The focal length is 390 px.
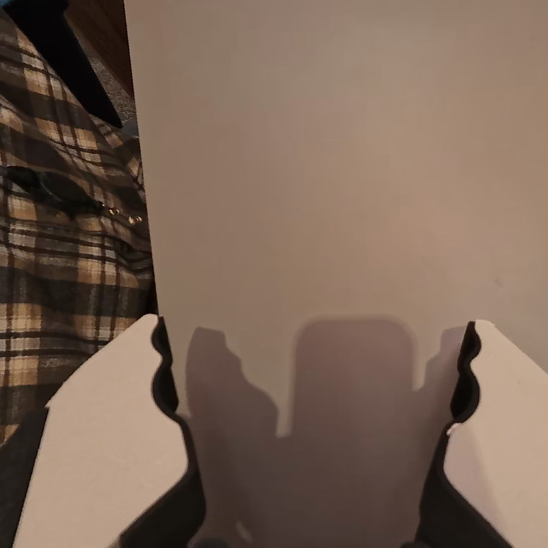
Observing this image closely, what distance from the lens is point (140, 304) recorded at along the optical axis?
0.30 m

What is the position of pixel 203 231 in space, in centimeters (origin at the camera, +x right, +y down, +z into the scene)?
(-3.4, -1.8, 20.5)

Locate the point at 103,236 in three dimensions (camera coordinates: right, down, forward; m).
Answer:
(-0.115, -0.022, 0.293)

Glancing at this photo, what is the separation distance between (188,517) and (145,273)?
26.0 centimetres

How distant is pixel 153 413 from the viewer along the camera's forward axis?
0.08 metres

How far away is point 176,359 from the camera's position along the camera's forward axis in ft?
0.60

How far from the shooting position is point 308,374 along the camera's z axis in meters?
0.16

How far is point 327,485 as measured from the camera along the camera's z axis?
0.454 ft

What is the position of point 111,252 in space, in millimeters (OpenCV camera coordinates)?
(-111, -10, 293)

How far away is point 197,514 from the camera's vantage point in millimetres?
70

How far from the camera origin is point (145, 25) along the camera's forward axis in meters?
0.28

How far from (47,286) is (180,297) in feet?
0.37

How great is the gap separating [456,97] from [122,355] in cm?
17.5

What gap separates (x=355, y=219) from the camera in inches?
7.02

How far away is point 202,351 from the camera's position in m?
0.18
